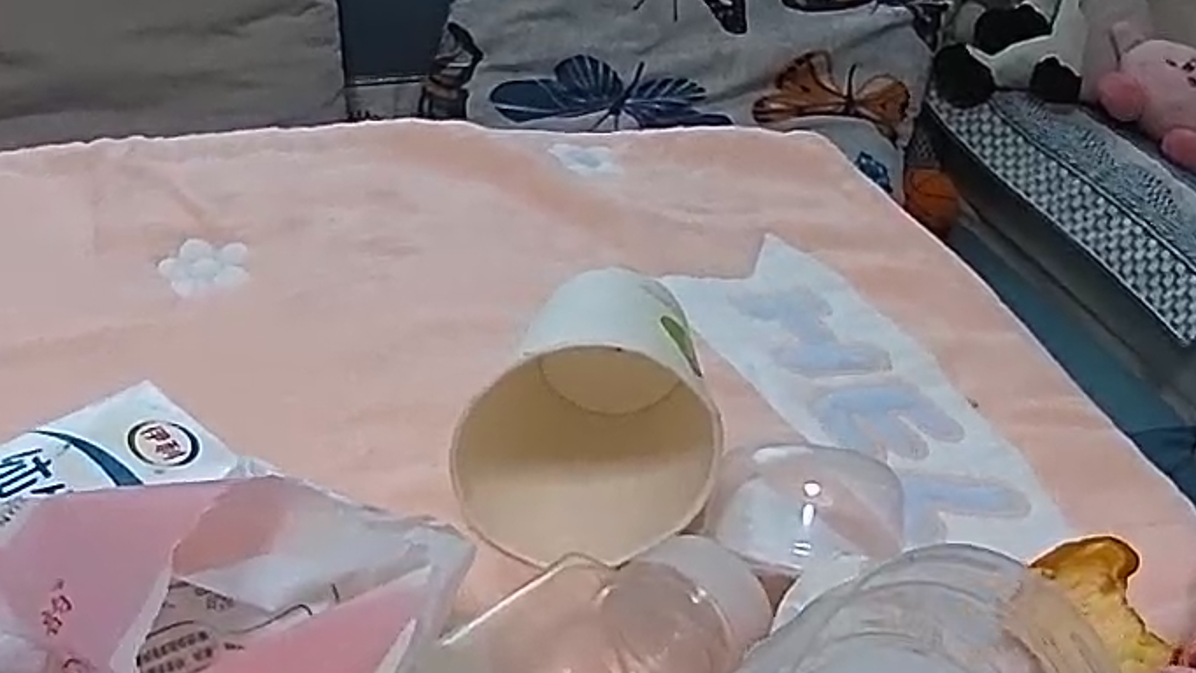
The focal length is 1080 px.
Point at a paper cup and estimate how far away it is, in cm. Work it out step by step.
Pixel: (588, 449)
Edges: (510, 365), (700, 509)
Span in the image = √((700 - 510)² + (509 - 365)²) = 238 px
Actual span ≈ 6.3 cm
Depth = focal length × actual span / span in the image = 1080 × 6.3 / 238 = 28.6 cm
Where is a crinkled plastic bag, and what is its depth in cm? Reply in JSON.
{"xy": [121, 663], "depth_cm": 16.8}
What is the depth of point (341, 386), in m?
0.35
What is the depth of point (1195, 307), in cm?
101.1
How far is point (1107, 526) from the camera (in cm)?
37.3
